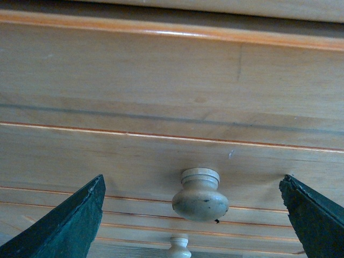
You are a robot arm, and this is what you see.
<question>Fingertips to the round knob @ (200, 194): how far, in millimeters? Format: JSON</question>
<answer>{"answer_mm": 14}</answer>
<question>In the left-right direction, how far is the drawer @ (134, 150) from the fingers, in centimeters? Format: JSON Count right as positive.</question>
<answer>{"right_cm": -2.3}</answer>
